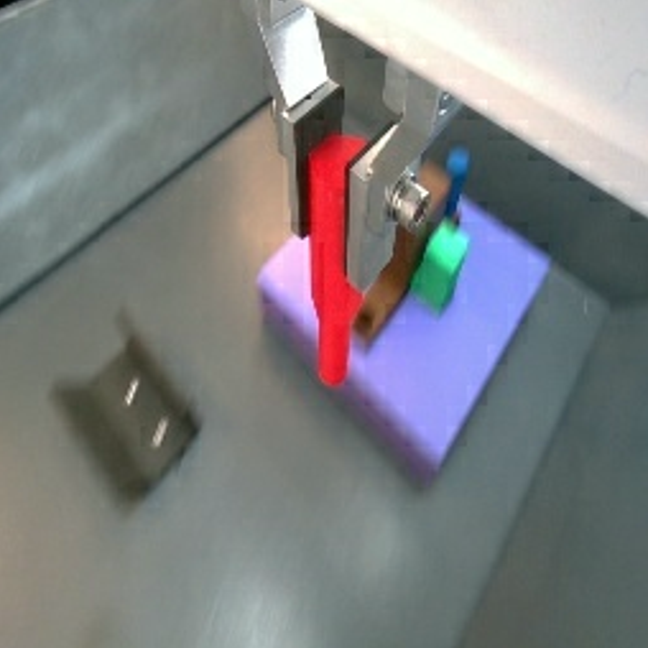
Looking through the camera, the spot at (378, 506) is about 377 mm away.
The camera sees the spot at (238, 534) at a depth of 364 mm.
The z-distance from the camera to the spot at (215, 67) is 596 mm.
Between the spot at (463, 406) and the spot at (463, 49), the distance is 329 mm.
